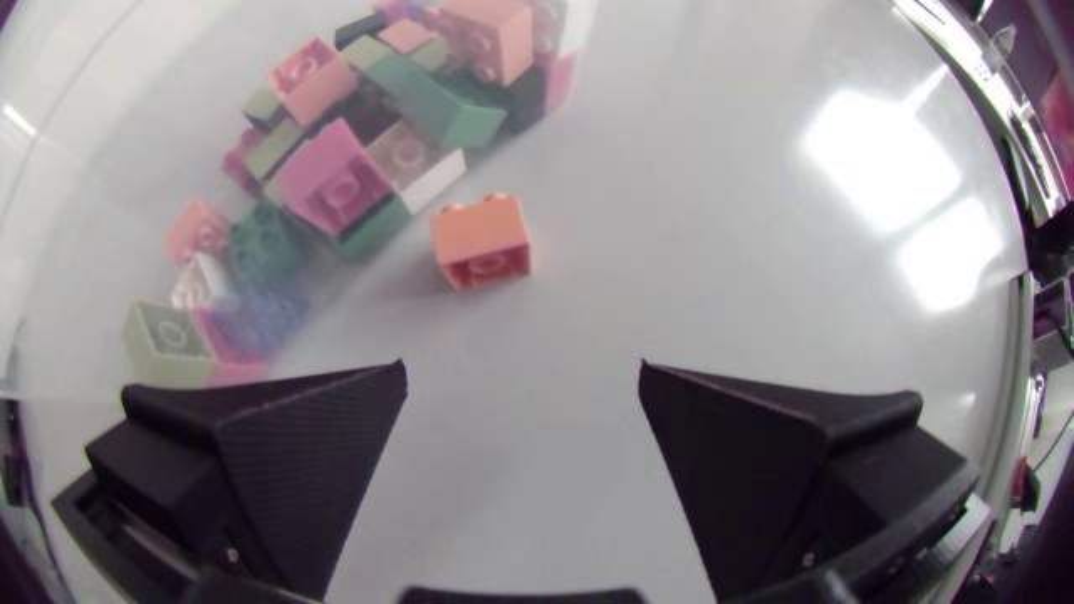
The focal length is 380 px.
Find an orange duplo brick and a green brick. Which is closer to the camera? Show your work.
Orange duplo brick: at (479, 232), depth ≈ 12.6 cm
Green brick: at (366, 235), depth ≈ 14.8 cm
Compare the depths: 12.6 < 14.8
Closer to the camera: orange duplo brick
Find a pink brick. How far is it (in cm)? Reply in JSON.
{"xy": [333, 182], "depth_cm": 11.6}
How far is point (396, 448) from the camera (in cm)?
13.3
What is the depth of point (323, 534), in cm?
5.7
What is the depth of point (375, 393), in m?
0.087
